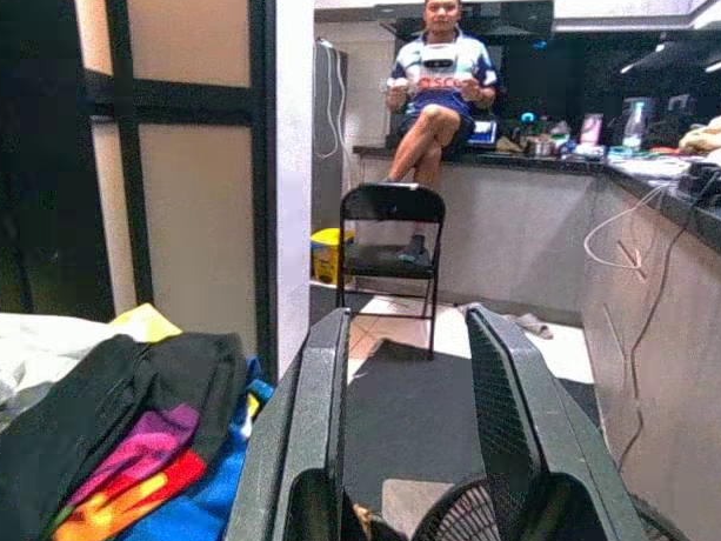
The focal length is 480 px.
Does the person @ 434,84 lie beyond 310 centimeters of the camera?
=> No
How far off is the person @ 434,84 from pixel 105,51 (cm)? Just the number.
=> 138.8
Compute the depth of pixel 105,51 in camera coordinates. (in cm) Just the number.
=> 84.7
